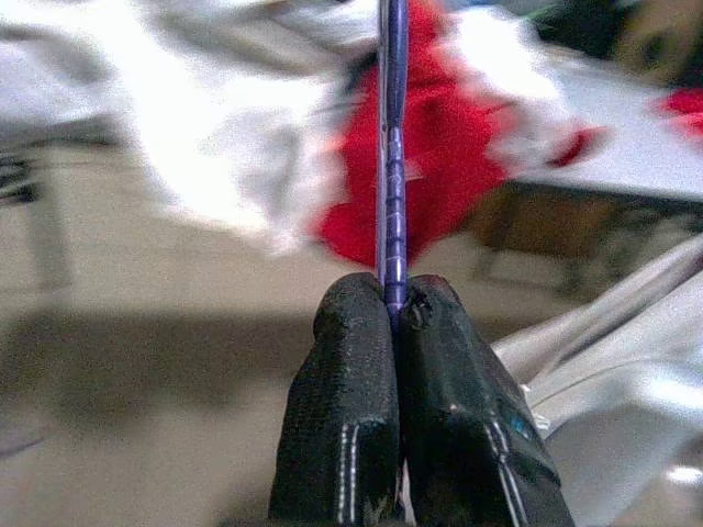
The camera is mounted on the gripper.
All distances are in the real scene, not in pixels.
### How far is the point at (509, 142) located from the point at (53, 51)?
0.383 m

### Taking the point at (30, 110) as the closer one, how much farther is the point at (509, 142)?
0.154 m

### Estimate how far from the lens the point at (53, 51) is.
0.303 m

